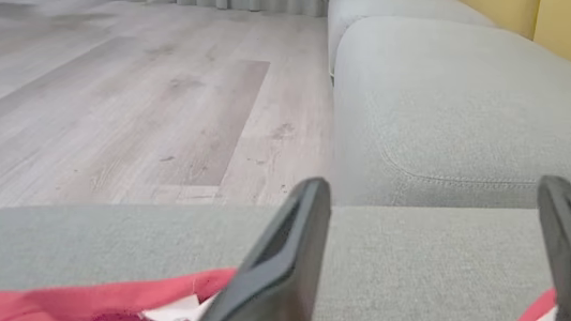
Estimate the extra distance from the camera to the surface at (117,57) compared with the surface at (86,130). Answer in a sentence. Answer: Taking the surface at (86,130) as the reference, the surface at (117,57) is farther away by 0.73 meters.
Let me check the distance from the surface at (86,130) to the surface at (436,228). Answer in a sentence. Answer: The estimated distance from the surface at (436,228) to the surface at (86,130) is 1.39 meters.
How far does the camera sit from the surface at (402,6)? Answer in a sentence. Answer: Measured from the camera, the surface at (402,6) is 1.74 meters away.
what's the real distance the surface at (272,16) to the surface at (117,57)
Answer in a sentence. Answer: The segment joining the surface at (272,16) and the surface at (117,57) has a length of 1.38 meters.
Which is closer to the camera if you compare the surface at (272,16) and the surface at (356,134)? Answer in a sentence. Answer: When the surface at (272,16) and the surface at (356,134) are compared by distance to the camera, the closer is the surface at (356,134).
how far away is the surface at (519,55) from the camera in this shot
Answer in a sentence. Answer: The surface at (519,55) has a depth from the camera of 1.07 meters.
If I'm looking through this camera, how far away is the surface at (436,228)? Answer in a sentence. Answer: The surface at (436,228) sits 0.39 meters from the camera.
